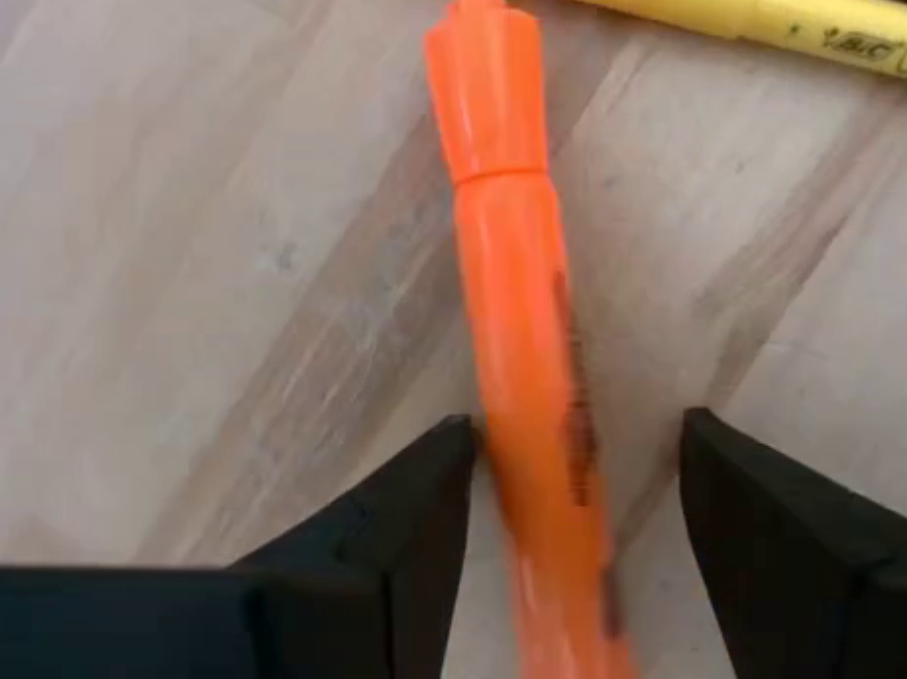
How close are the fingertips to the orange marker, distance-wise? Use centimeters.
2.9 centimetres

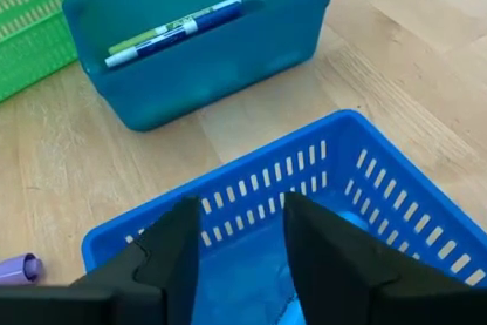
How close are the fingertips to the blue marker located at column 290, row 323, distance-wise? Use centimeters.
10.5 centimetres

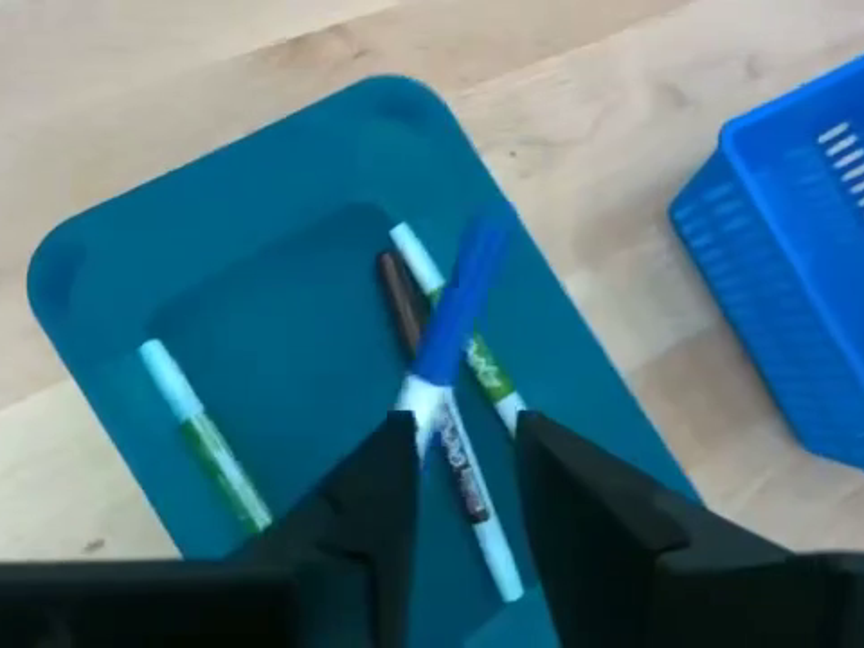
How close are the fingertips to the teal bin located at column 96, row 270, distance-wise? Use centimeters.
11.2 centimetres

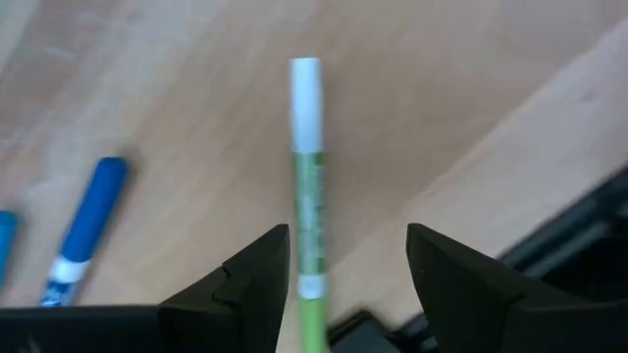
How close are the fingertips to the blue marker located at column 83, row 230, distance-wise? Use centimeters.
10.5 centimetres

